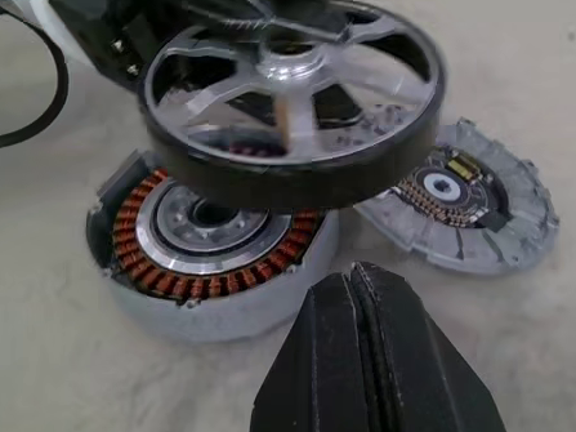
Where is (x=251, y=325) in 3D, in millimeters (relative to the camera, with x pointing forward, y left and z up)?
(170, 12, -37)

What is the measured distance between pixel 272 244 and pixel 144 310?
1.85 inches

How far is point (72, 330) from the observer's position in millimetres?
200

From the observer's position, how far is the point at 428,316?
0.076 m

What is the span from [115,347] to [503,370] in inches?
5.61

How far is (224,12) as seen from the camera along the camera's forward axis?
0.122 m

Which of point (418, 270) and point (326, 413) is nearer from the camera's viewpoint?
point (326, 413)

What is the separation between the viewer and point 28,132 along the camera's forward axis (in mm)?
259

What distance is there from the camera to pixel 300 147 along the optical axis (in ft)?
0.367

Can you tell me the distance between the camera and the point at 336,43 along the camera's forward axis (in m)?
0.119

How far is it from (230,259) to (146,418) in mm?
64

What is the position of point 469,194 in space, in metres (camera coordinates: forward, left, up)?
(0.196, -0.070, 0.008)

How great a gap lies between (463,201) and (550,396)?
0.075 metres

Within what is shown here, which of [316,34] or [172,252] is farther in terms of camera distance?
[172,252]

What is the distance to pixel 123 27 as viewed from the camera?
0.476 ft

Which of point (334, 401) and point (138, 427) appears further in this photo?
point (138, 427)

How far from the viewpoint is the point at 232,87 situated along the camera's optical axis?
0.120m

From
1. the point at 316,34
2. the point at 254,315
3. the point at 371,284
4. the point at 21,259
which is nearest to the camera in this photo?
the point at 371,284

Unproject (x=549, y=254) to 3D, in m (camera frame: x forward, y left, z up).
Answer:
(0.201, -0.106, -0.016)

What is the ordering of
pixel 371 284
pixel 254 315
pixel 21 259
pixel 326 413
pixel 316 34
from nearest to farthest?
pixel 326 413, pixel 371 284, pixel 316 34, pixel 254 315, pixel 21 259

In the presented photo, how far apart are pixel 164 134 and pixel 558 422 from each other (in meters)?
0.149

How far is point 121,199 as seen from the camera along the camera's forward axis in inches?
7.63

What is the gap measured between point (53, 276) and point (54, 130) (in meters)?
0.099
